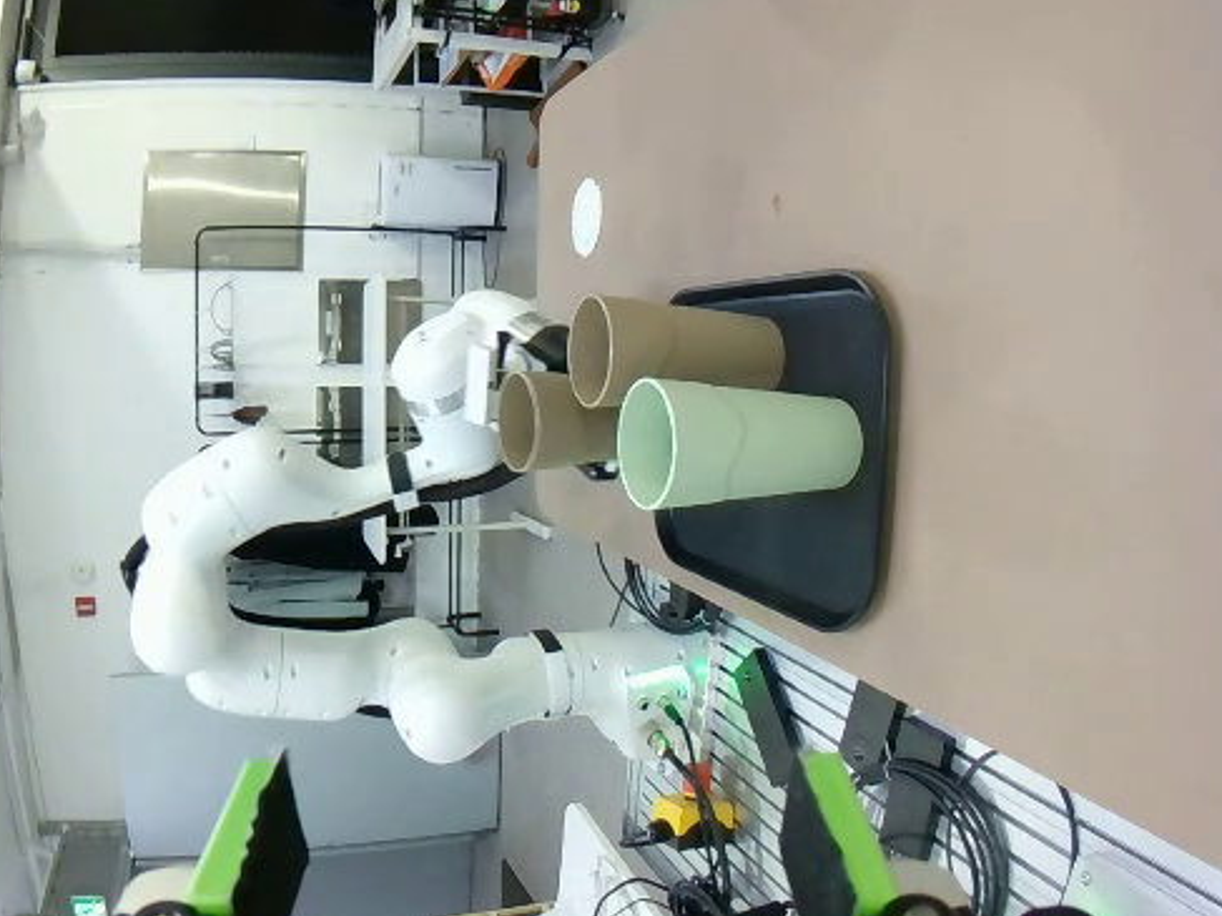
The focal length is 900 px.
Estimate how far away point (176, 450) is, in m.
4.278
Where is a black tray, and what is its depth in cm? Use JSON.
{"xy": [801, 553], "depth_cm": 68.0}
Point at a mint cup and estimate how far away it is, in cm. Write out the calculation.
Position in the image: (701, 442)
Opposite edges: (740, 390), (740, 498)
Size in pixels = 498 - 390 = 108 px
Real size: about 7.2 cm
Distance = focal length * real size / size in pixels = 900 * 7.2 / 108 = 60.0 cm
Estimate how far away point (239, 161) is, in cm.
410.5
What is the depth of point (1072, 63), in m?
0.378
